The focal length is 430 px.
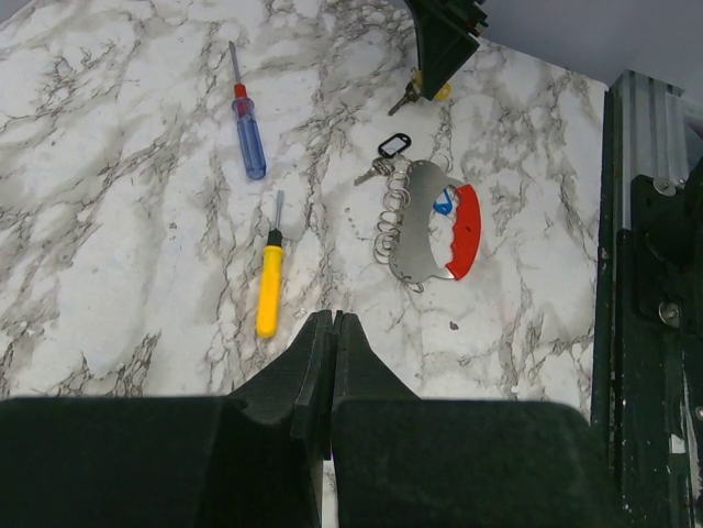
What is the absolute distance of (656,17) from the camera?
56.3cm

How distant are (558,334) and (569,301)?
0.137ft

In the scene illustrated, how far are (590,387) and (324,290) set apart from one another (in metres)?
0.262

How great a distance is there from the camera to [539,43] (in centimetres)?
62.0

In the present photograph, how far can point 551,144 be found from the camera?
538mm

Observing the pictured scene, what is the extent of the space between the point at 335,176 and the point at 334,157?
0.083ft

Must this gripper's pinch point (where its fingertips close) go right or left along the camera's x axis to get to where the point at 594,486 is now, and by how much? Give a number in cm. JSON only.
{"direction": "right", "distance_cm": 2.3}

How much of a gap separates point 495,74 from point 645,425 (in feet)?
1.502

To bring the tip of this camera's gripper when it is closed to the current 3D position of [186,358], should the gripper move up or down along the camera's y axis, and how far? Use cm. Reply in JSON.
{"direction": "down", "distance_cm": 5.3}

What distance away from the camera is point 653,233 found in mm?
467

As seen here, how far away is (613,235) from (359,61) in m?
0.373

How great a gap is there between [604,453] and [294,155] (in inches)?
16.12

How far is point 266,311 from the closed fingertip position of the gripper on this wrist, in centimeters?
22.1

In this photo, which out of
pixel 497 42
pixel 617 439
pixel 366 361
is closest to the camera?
pixel 366 361

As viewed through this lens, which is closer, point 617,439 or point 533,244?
point 617,439

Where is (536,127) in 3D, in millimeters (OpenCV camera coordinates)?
(233, -182, 549)

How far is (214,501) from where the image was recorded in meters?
0.035

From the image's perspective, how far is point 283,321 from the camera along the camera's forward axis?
0.374 m

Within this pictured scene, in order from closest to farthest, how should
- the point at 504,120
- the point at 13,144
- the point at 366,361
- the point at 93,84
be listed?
the point at 366,361
the point at 13,144
the point at 93,84
the point at 504,120

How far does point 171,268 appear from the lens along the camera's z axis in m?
0.379

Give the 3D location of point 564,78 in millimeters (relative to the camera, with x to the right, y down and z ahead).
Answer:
(297, -271, 607)

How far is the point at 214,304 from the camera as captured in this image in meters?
0.370

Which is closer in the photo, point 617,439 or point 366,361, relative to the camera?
point 366,361

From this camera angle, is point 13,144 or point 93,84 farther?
point 93,84

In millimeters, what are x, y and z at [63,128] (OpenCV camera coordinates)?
(-293, -141, 427)

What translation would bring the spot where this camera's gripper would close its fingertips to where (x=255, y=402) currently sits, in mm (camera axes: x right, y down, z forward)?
(-10, 4, -75)

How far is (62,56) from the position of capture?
46.8 centimetres
